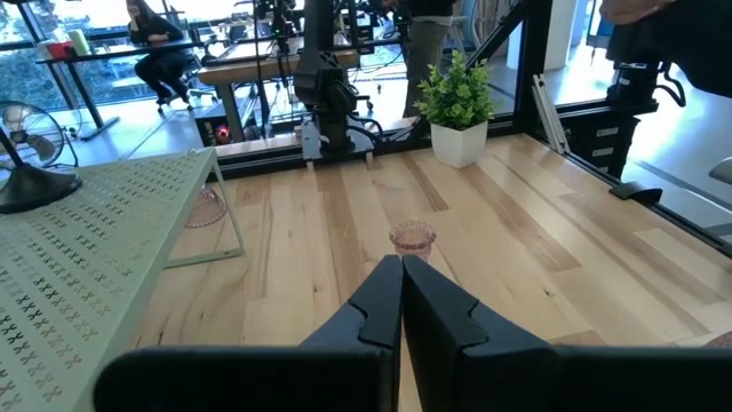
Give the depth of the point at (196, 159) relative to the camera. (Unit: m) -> 0.388
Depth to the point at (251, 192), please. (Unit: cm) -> 62.6
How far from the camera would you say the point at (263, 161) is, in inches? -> 26.8
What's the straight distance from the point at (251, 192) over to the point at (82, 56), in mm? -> 3999
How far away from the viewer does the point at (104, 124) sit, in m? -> 3.885
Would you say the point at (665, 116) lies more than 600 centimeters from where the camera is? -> No
